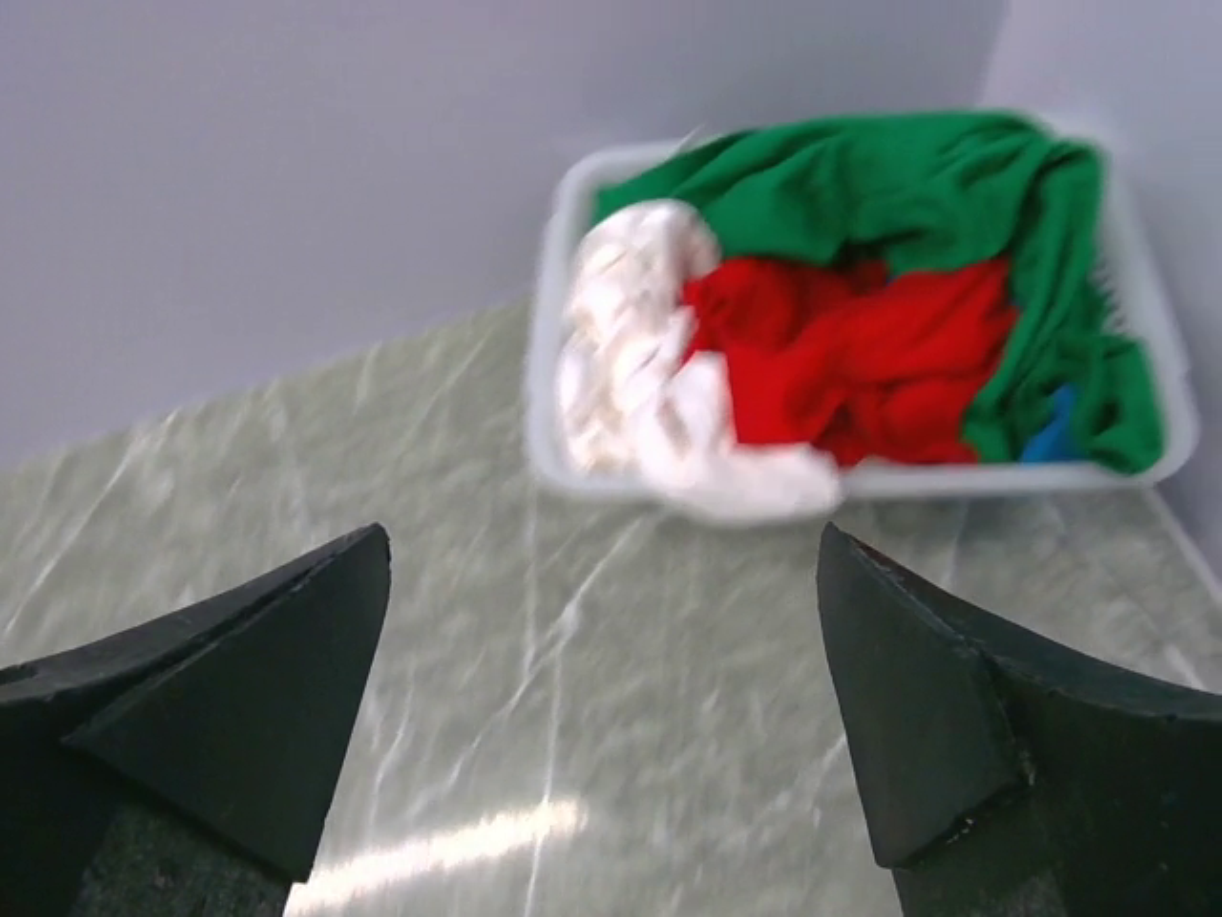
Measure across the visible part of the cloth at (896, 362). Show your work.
Actual size ≈ 14.4 cm
Edge pixels: (725, 361), (995, 363)
Size in the image = √((995 - 725)² + (363 - 361)²) = 270 px
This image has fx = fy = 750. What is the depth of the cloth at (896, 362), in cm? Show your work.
Distance = focal length × actual size / size in the image = 750 × 14.4 / 270 = 40.0 cm
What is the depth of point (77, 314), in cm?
52.7
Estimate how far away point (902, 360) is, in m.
0.40
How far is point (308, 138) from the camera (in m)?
0.46
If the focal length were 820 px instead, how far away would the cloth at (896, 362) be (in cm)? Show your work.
Distance = focal length × actual size / size in the image = 820 × 14.4 / 270 = 43.7 cm
